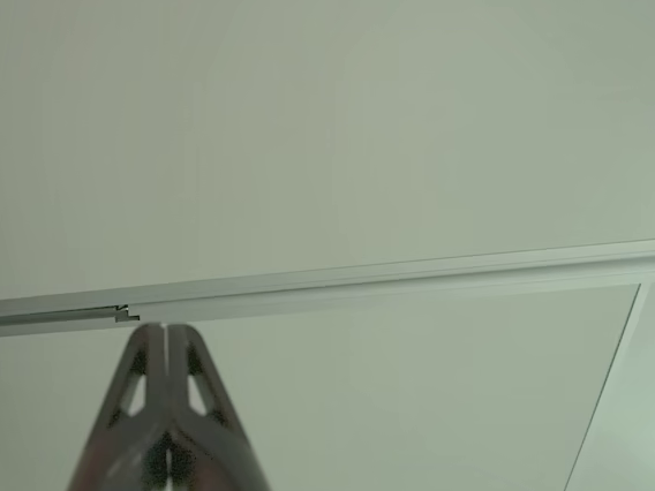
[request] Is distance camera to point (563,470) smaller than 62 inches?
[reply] Yes.
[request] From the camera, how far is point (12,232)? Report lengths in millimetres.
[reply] 575 millimetres.
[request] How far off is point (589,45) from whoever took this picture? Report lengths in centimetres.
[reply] 64.7 centimetres.
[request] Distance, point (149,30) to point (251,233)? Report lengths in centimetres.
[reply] 24.1 centimetres.
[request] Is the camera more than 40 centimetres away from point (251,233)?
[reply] Yes.
